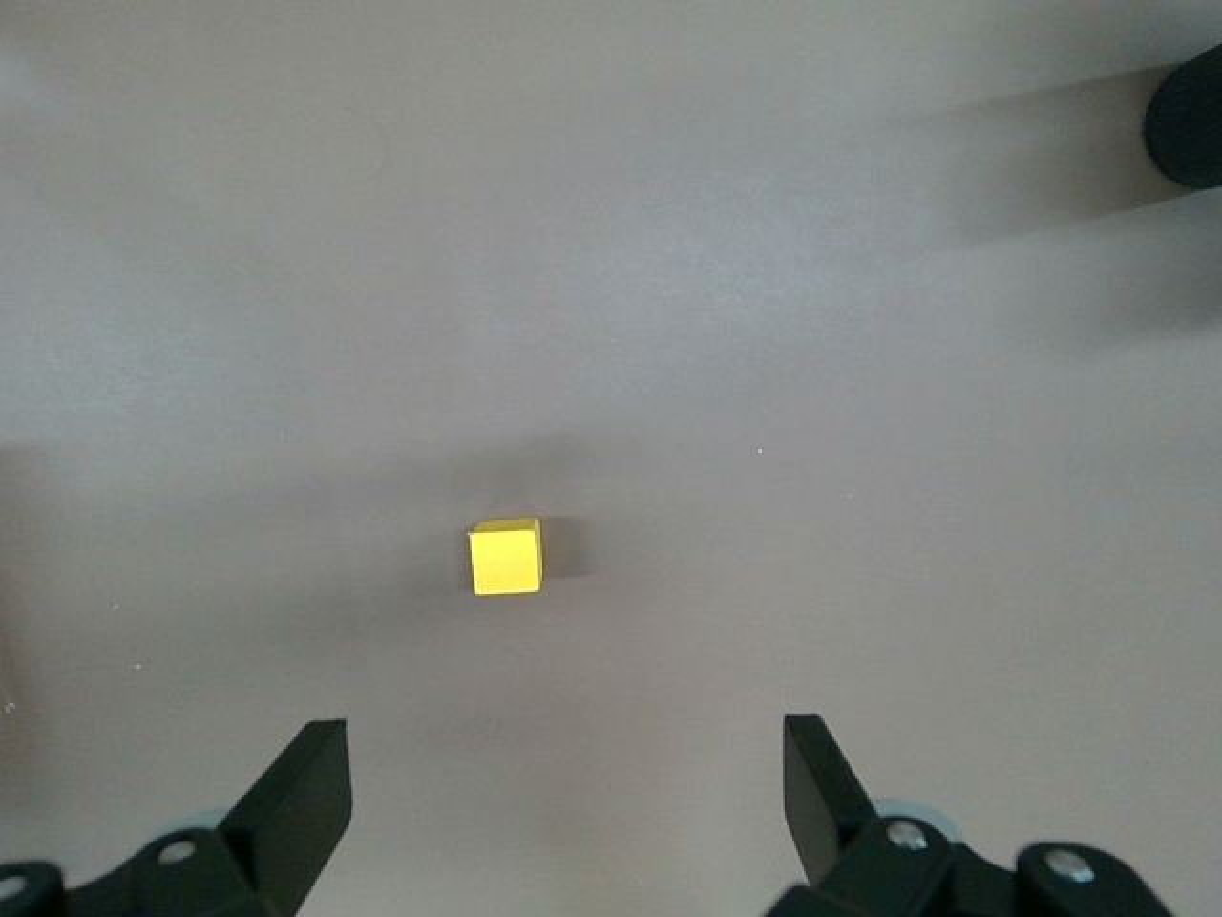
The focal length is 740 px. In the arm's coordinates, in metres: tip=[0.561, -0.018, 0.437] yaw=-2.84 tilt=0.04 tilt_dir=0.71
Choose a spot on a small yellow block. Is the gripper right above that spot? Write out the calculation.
Small yellow block: pixel (506, 545)
Spot straight below the gripper: (619, 462)
Error right in the image ~ -0.084 m
Error up in the image ~ -0.055 m
Image right, in the arm's axes = (cos(yaw), sin(yaw)) = (cos(-2.84), sin(-2.84)) = (-0.955, -0.297)
Image up, in the arm's axes = (-sin(yaw), cos(yaw)) = (0.297, -0.955)
Move = error right * image right + error up * image up = -0.084 * (-0.955, -0.297) + (-0.055) * (0.297, -0.955) = (0.064, 0.077) m
Target = tip + move = (0.561, -0.018) + (0.064, 0.077) = (0.625, 0.059) m
Distance to move = sqrt(0.064**2 + 0.077**2) = 0.100 m
Lined up (within 0.02 m)? 0.100 >= 0.02, so no
